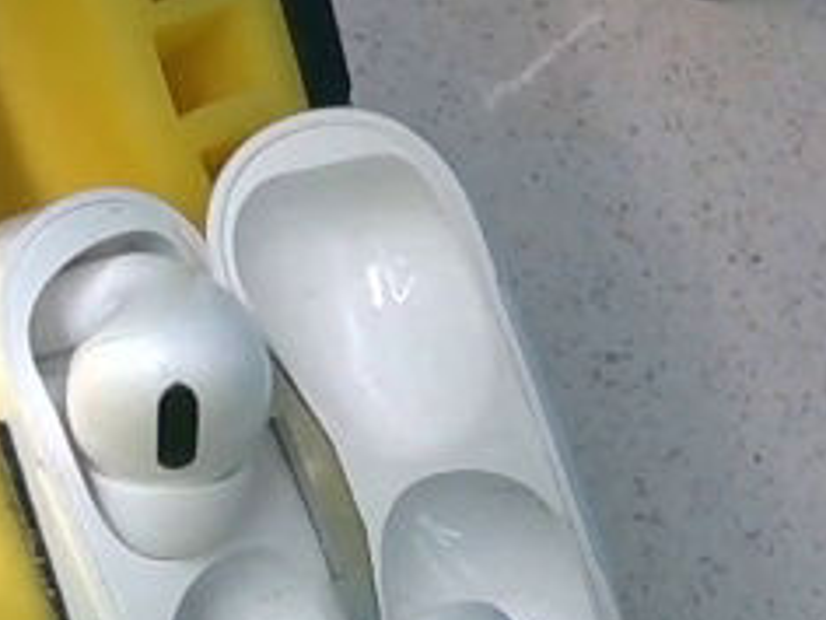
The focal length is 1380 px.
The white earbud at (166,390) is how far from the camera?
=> Approx. 9.6 cm.
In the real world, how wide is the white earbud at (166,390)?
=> Approx. 1.5 cm.
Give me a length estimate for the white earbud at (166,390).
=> Approx. 2.3 cm.
